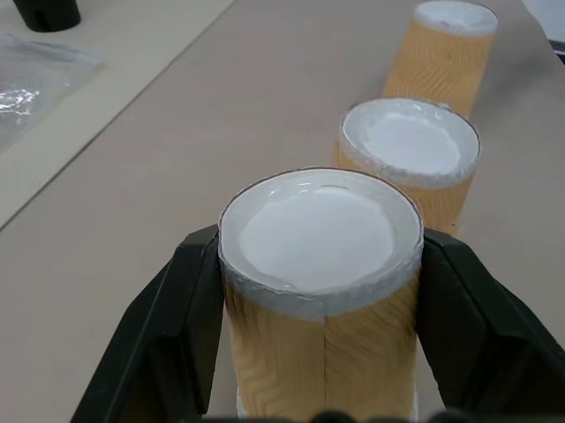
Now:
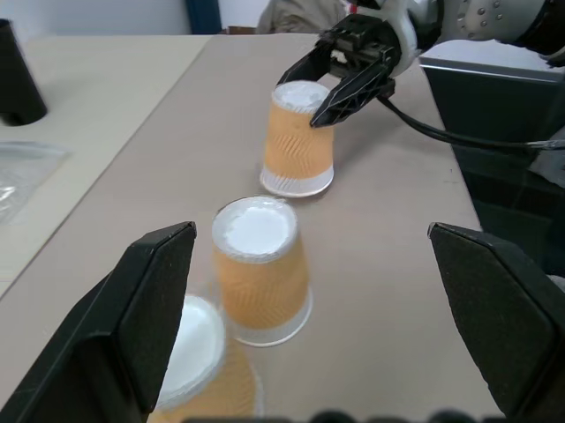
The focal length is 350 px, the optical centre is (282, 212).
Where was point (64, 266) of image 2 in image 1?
[92, 187]
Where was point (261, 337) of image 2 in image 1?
hidden
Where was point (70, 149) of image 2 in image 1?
[105, 59]
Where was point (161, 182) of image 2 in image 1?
[216, 105]
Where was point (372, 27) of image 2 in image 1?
out of view
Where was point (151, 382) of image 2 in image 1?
on the gripper
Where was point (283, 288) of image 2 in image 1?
hidden
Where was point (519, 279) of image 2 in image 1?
on the gripper
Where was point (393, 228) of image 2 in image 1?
[525, 190]
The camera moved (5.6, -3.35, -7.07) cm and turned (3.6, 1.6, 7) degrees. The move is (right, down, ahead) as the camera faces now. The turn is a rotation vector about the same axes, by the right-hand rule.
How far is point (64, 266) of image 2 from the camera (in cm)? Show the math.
Same point in image 1: (92, 187)
Lens distortion: small
Corrected for the turn = (92, 187) rotated by (-3.6, -1.6, -7) degrees = (79, 233)
Shift in y = 233 - 266 = -33 px
Pixels from centre = 233 - 212 = 21 px
Depth = (focal length * move down - pixels from centre * move ahead) / shift = (350 * (-3.35) - 21 * (-7.07)) / (-33) = (-1172.5 - (-148.47)) / (-33) = -1024.03 / (-33) = 31.0 cm
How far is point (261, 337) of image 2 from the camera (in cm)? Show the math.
Same point in image 1: hidden, so can't triangulate
Depth by eye ~ 23.6 cm
